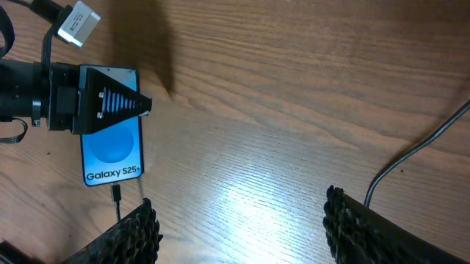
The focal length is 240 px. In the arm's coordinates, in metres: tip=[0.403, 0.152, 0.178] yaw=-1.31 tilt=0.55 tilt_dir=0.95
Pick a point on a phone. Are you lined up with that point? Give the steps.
Phone: pixel (111, 146)
Going straight down, the gripper lands at: (293, 159)
Error right in the image: about -0.227 m
Error up in the image: about 0.010 m
Image right, in the arm's axes = (cos(yaw), sin(yaw)) = (cos(-1.31), sin(-1.31)) = (0.258, -0.966)
Image up, in the arm's axes = (-sin(yaw), cos(yaw)) = (0.966, 0.258)
Move = error right * image right + error up * image up = -0.227 * (0.258, -0.966) + 0.010 * (0.966, 0.258) = (-0.049, 0.222) m
Goal = tip + move = (0.403, 0.152) + (-0.049, 0.222) = (0.354, 0.374) m
Distance to move = sqrt((-0.049)^2 + 0.222^2) = 0.227 m
Lined up (within 0.02 m)? 0.227 >= 0.02, so no
